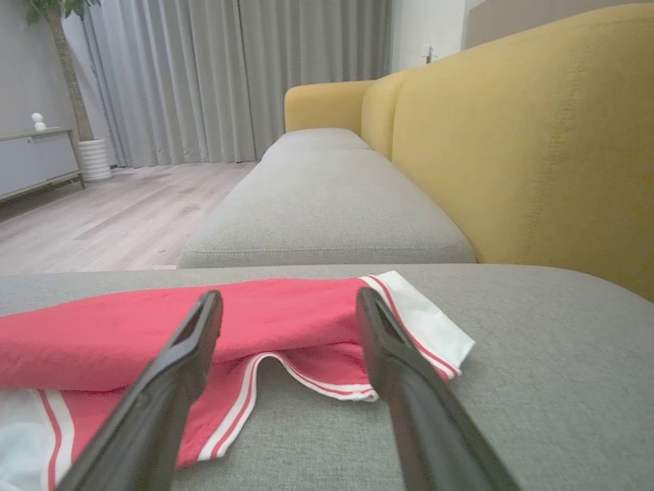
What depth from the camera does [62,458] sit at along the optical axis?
0.560 ft

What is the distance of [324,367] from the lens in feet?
0.793

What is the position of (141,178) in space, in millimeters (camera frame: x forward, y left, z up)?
(3099, 1787, 655)

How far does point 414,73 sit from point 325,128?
1.368m

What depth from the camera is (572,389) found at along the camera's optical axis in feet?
0.824

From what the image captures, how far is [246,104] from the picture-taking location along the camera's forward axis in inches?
142.00

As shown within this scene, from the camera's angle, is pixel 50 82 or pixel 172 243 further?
pixel 50 82

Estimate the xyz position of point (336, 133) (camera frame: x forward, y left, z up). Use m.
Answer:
(2.379, -0.056, 0.759)

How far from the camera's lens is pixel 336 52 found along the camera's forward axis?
3.497 m

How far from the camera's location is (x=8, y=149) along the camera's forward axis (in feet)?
6.562

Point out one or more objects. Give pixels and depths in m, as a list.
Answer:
- wooden floor (120, 217): 1.942 m
- yellow backrest (529, 136): 0.556 m

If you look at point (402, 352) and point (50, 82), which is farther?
point (50, 82)

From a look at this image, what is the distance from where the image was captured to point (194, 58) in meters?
3.438

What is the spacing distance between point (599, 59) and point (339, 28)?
3.480 m

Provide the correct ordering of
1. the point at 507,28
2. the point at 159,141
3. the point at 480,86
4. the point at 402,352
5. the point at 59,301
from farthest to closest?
the point at 159,141, the point at 507,28, the point at 480,86, the point at 59,301, the point at 402,352

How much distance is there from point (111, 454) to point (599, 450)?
26.8cm

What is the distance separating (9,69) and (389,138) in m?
2.934

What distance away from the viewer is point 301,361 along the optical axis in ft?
0.811
